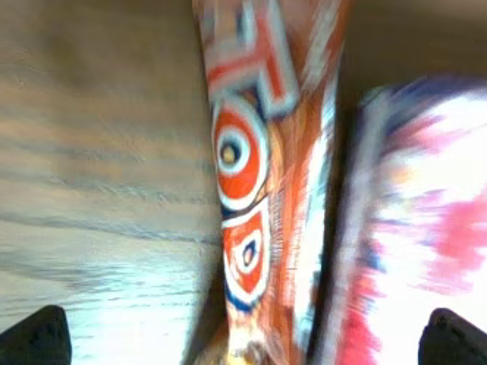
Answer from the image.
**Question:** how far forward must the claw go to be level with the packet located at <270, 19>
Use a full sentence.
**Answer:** Counting only the direction the gripper points, the packet located at <270, 19> is ahead of the jaw tips by 2.3 in.

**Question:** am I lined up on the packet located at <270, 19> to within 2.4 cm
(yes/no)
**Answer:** No

